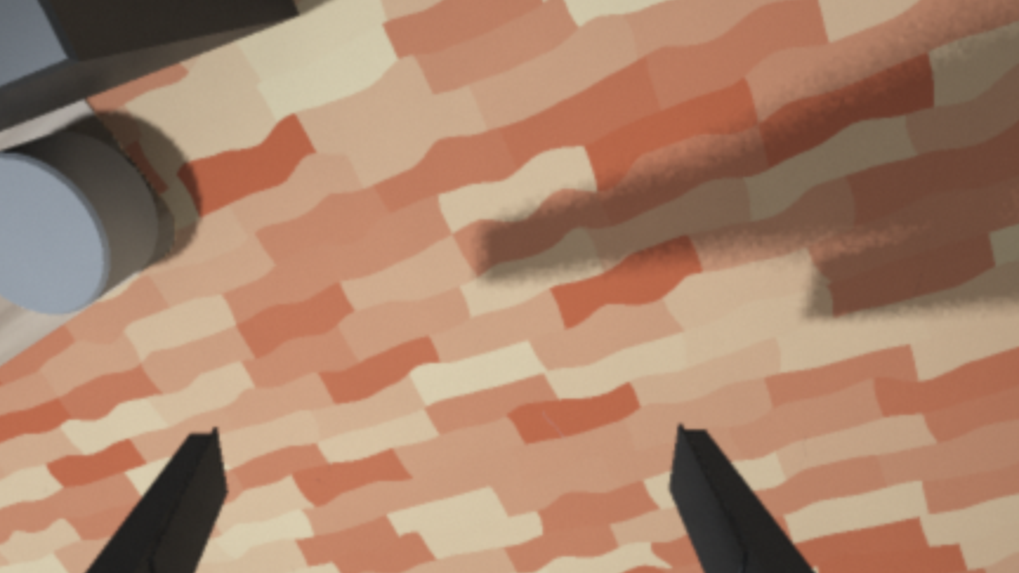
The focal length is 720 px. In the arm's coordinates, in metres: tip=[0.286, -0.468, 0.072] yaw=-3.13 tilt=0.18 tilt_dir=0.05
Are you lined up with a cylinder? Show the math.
Cylinder: pixel (53, 220)
Going straight down, the gripper lands at: (490, 310)
Offset right in the image ≈ -0.094 m
Offset up in the image ≈ 0.025 m
Image right, in the arm's axes = (cos(yaw), sin(yaw)) = (cos(-3.13), sin(-3.13)) = (-1.000, -0.012)
Image up, in the arm's axes = (-sin(yaw), cos(yaw)) = (0.012, -1.000)
Move = offset right × image right + offset up × image up = -0.094 × (-1.000, -0.012) + 0.025 × (0.012, -1.000) = (0.094, -0.024) m
Target = tip + move = (0.286, -0.468) + (0.094, -0.024) = (0.380, -0.492) m
Length of the move = √(0.094² + (-0.024)²) = 0.097 m
Lined up (within 0.02 m)? 0.097 ≥ 0.02, so no
